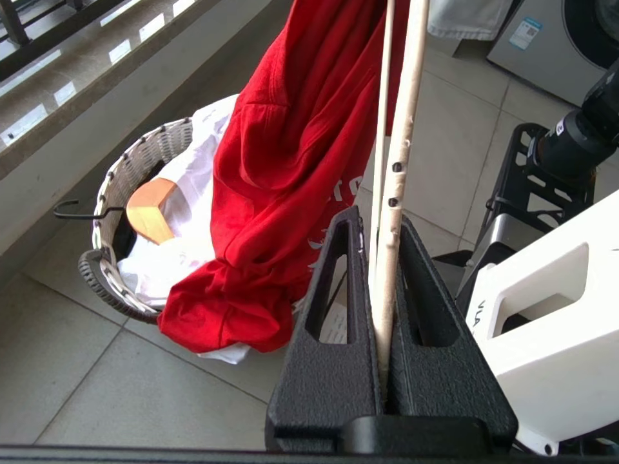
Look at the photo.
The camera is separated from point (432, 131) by one hundred thirty-seven centimetres.
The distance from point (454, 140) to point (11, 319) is one hundred twenty-eight centimetres.
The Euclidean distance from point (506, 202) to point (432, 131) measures eighty-three centimetres.
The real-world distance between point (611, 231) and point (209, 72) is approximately one hundred seventeen centimetres.
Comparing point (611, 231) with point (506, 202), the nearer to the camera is point (611, 231).
